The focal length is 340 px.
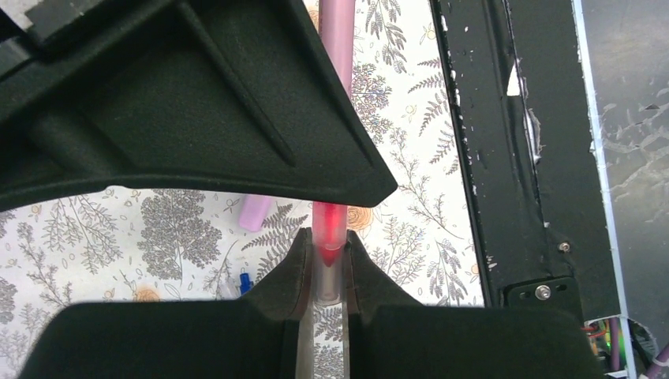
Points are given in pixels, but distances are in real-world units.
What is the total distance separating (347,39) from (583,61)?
32.4 cm

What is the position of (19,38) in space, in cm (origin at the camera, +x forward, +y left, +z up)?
(6.1, 5.7, 2.8)

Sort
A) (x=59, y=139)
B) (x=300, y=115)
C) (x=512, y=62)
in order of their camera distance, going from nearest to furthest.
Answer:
(x=59, y=139)
(x=300, y=115)
(x=512, y=62)

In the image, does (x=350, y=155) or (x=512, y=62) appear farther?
(x=512, y=62)

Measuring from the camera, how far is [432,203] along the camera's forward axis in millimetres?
339

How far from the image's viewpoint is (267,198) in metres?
0.33

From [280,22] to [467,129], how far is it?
28.3cm

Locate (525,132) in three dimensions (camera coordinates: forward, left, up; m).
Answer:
(0.328, -0.184, 0.059)

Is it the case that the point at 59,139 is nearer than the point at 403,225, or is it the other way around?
the point at 59,139

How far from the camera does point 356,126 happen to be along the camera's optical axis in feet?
0.34

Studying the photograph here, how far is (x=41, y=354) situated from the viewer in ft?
0.10

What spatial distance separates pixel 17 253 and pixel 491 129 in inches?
20.04

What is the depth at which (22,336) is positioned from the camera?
0.37 meters

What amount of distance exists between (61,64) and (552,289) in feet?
1.31

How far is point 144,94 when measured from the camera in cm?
8.2

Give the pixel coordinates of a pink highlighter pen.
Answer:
[338,47]

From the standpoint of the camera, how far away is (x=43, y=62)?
0.06 metres

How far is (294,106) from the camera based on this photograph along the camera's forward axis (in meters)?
0.10

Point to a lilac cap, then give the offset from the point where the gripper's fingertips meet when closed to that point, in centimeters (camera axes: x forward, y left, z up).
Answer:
[255, 212], offset (17.8, 7.6, 0.1)
